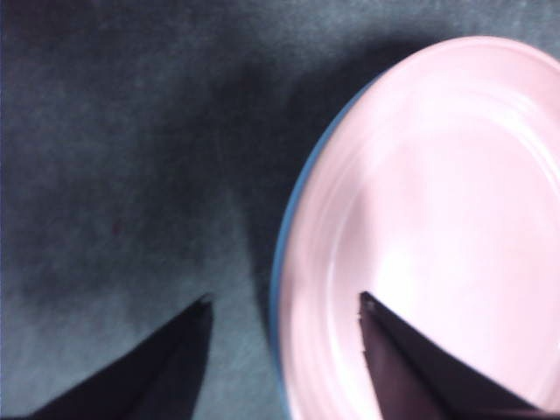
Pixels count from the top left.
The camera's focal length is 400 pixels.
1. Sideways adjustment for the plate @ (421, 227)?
right by 5.8 cm
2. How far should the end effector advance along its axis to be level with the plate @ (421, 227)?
about 5.6 cm
